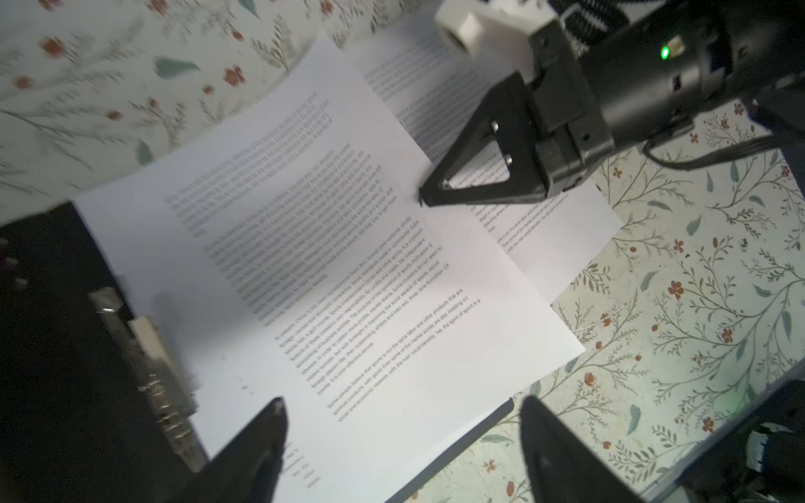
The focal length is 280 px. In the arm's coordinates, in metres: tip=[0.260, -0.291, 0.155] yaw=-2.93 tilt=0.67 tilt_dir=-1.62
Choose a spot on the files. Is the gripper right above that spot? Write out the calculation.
Files: pixel (305, 261)
Where the gripper would land: (365, 351)
Offset right in the picture ~ -0.049 m
Offset up in the picture ~ 0.067 m
Picture right, in the arm's axes = (cos(yaw), sin(yaw)) = (cos(-2.93), sin(-2.93)) = (-0.978, -0.210)
Picture up, in the arm's axes = (-sin(yaw), cos(yaw)) = (0.210, -0.978)
Move = offset right * picture right + offset up * picture up = -0.049 * (-0.978, -0.210) + 0.067 * (0.210, -0.978) = (0.062, -0.055) m
New position = tip + move = (0.260, -0.291) + (0.062, -0.055) = (0.322, -0.346) m
Distance to move = sqrt(0.062**2 + (-0.055)**2) = 0.083 m
Lined up (within 0.02 m)? 0.083 >= 0.02, so no
